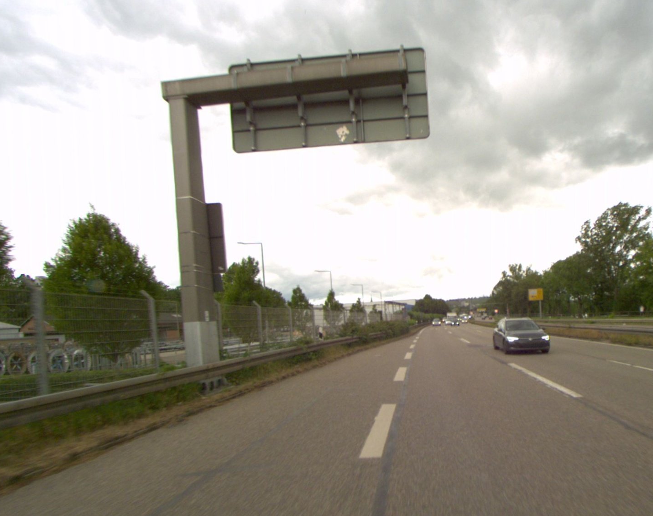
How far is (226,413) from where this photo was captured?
27.1 feet

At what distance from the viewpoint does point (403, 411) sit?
713 cm

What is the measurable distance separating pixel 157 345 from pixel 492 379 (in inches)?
292

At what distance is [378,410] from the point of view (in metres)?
7.41

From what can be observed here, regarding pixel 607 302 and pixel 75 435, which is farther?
pixel 607 302

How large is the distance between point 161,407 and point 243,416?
1341 mm

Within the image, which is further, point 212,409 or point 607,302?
point 607,302

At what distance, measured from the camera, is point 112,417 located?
6830 mm

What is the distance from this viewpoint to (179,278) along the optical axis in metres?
9.73

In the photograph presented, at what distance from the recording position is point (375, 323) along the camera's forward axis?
97.1 feet

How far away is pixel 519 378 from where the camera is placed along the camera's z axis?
29.2 ft

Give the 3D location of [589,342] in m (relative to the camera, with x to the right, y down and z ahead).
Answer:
(12.77, 3.99, 17.64)

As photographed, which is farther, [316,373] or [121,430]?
[316,373]

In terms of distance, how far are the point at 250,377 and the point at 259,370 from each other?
98 cm

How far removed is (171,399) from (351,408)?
3.29 m

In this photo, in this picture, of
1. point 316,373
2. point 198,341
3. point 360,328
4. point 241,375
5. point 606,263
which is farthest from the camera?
point 606,263

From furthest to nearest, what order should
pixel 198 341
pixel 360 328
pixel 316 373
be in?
pixel 360 328
pixel 316 373
pixel 198 341

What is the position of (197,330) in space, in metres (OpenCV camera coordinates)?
(-2.57, 1.60, 9.55)

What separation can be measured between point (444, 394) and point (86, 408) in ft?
19.9

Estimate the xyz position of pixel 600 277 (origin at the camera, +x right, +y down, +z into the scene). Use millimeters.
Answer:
(43531, 2594, 58673)

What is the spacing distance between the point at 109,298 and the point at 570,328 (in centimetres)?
2503

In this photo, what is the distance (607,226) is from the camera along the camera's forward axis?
186 feet

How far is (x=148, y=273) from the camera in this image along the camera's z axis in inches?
726
